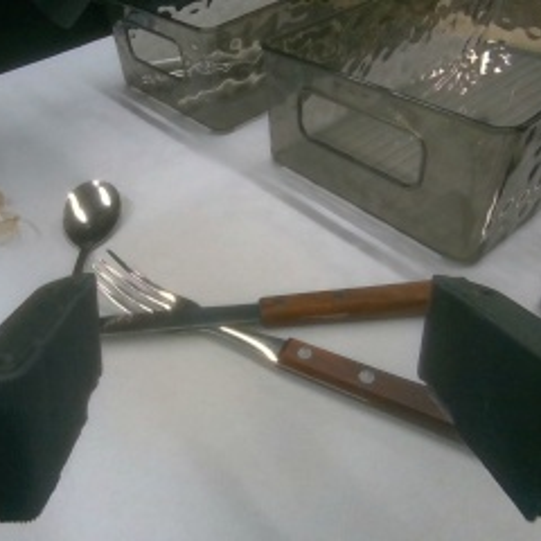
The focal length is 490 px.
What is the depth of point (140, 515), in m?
0.18
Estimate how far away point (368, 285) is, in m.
0.24
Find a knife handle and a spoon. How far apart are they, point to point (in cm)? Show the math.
Knife handle: at (397, 298), depth ~ 22.1 cm
Spoon: at (91, 208), depth ~ 30.0 cm
Offset in the image plane ~ 16.6 cm
Depth offset = 30.0 - 22.1 = 7.9 cm
Straight-line distance = sqrt(offset in the image plane**2 + depth offset**2) = sqrt(16.6**2 + 7.9**2) = 18.4 cm
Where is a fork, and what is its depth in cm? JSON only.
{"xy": [373, 386], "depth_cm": 19.2}
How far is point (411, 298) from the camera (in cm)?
22.1
